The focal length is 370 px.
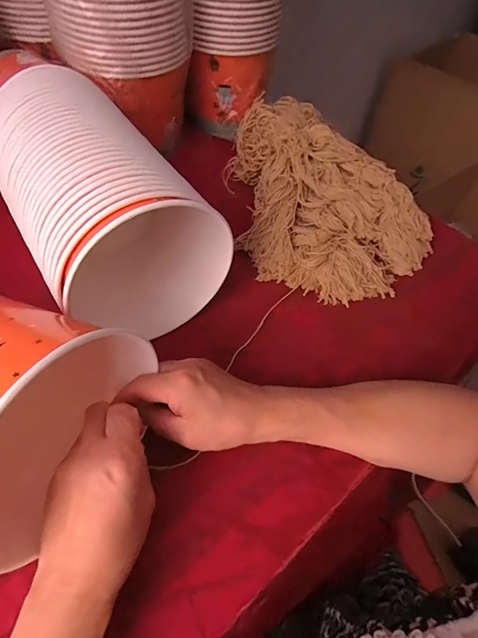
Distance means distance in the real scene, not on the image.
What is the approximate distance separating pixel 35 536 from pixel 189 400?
0.133 meters

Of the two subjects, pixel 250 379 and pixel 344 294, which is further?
pixel 344 294

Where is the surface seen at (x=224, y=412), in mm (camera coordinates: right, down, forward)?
(-11, 73, 287)

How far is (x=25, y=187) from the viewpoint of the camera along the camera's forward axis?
0.334 metres

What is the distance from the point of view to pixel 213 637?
261 millimetres

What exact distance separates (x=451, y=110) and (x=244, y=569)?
1228 mm

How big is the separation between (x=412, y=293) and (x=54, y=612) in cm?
44.7

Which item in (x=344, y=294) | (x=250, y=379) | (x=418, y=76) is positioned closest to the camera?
(x=250, y=379)

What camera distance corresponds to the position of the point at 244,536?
29.5cm

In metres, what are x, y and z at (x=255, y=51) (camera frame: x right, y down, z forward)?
(0.024, -0.389, 0.534)

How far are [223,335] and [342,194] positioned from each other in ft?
0.793

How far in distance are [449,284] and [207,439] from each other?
0.364 meters

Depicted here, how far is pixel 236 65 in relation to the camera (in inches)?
21.66

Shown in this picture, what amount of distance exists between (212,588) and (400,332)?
321 millimetres

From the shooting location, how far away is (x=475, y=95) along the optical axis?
89.3cm

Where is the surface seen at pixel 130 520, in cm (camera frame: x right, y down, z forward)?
(-7.1, 13.1, 23.8)

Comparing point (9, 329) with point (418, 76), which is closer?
point (9, 329)

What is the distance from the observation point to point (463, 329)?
441mm

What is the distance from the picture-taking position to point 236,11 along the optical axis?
49.3cm

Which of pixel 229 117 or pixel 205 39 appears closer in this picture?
pixel 205 39

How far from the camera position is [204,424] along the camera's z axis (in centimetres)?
28.5

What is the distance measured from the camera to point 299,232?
0.461 meters

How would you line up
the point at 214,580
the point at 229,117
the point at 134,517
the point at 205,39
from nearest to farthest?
the point at 134,517, the point at 214,580, the point at 205,39, the point at 229,117
